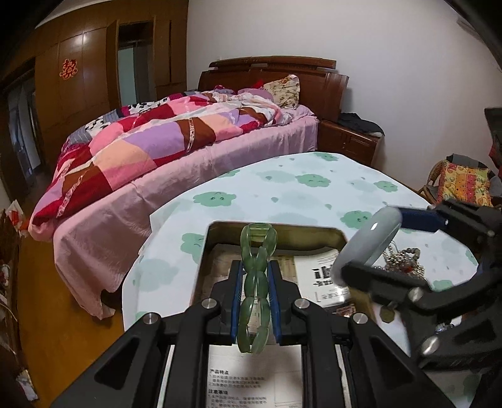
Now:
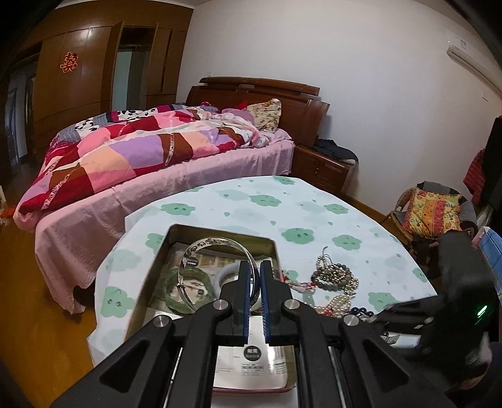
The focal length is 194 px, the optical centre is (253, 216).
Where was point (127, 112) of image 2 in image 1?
[138, 105]
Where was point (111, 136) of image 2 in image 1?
[125, 130]
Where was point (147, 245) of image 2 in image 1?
[184, 250]
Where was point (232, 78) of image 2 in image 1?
[242, 59]
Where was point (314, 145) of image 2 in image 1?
[338, 119]
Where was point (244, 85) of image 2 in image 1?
[257, 64]
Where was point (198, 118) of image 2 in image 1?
[215, 101]
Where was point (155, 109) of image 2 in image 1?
[167, 98]
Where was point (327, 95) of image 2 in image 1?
[344, 67]
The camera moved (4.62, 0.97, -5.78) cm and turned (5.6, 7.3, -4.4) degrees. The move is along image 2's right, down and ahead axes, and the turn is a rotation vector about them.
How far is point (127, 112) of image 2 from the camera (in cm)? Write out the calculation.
Same point in image 1: (138, 105)
Lens distortion: too large to triangulate
Depth ≈ 150.0 cm
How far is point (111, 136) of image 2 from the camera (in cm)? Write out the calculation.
Same point in image 1: (125, 130)
Lens distortion: too large to triangulate
Depth ≈ 75.0 cm
